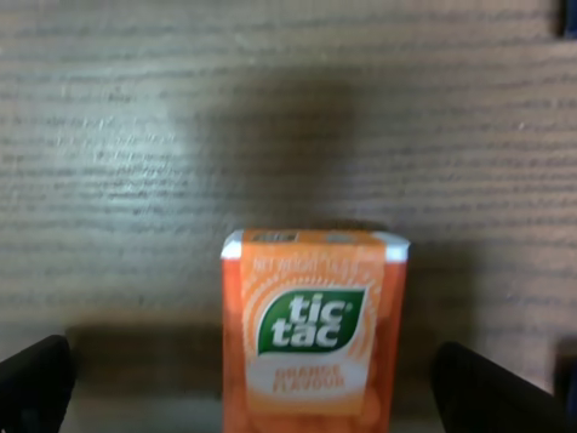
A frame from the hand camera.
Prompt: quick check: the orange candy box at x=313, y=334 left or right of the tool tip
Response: right

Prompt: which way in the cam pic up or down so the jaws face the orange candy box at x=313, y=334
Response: up

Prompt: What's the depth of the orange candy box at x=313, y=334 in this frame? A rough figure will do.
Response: 3 inches

